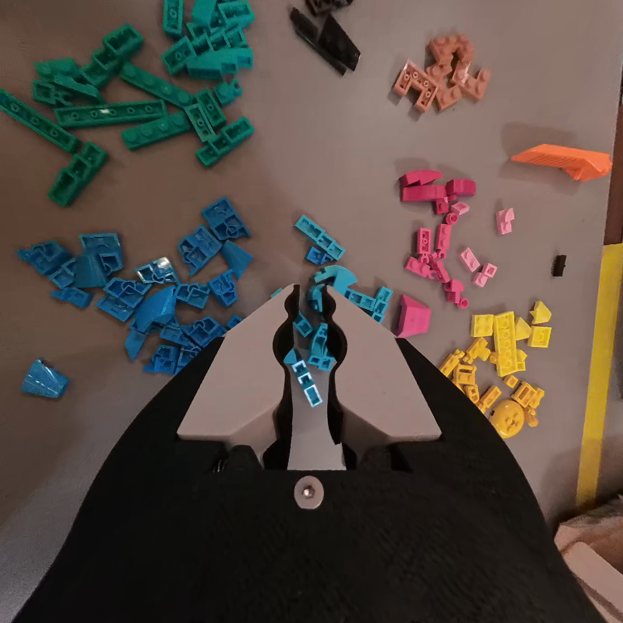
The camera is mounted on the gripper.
direct distance the point at x=141, y=398–the point at x=93, y=161 (inches) ... 4.9
camera depth of the point at x=141, y=398 (inches) ... 5.9
farther from viewpoint the point at x=221, y=500 vs the point at x=437, y=16 ... point at x=437, y=16
range the point at x=303, y=153 to the point at x=320, y=67 (inches) ... 1.8
